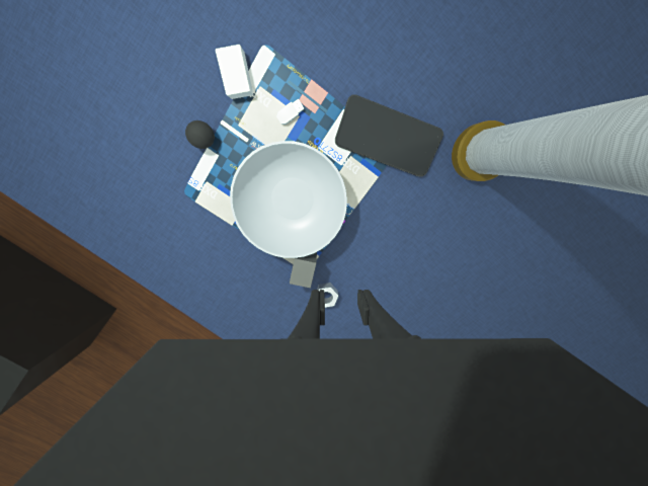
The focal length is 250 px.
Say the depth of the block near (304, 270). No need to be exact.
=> 41 centimetres
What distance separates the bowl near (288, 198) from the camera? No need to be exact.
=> 43 centimetres
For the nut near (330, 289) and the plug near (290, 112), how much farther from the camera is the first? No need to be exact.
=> 8 centimetres
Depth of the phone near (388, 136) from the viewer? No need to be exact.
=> 39 centimetres
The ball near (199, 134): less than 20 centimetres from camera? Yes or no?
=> no
